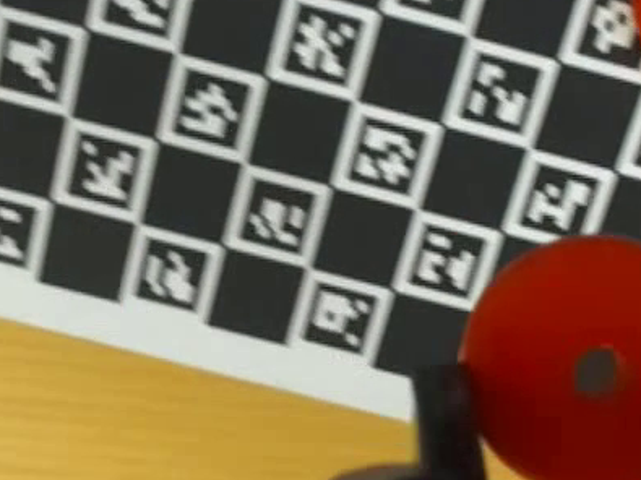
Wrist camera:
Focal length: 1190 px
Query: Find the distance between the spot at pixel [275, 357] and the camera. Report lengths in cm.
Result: 27.9 cm
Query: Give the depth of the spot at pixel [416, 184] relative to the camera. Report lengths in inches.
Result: 10.4 in
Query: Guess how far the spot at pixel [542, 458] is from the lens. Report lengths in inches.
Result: 6.2 in
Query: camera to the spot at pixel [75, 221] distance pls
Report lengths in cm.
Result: 27.4 cm
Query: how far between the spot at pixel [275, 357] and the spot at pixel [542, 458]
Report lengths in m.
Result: 0.128 m
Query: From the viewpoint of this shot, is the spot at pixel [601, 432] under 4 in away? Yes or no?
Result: No
